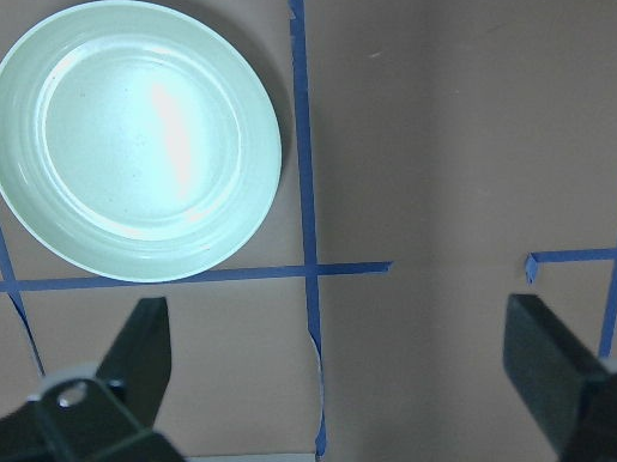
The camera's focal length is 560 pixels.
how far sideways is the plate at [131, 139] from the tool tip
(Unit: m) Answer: 0.132 metres to the left
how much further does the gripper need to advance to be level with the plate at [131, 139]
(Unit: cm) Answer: ~23.6 centimetres
